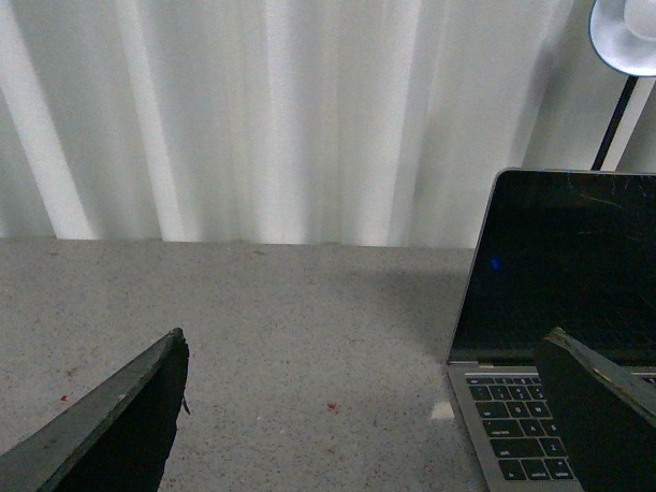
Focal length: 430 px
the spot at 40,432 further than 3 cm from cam Yes.
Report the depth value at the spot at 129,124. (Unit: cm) 55.1 cm, roughly.
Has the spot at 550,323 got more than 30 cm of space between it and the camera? Yes.
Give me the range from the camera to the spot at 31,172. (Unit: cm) Its depth is about 57.8 cm.
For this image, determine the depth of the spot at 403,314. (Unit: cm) Close to 50.3 cm.
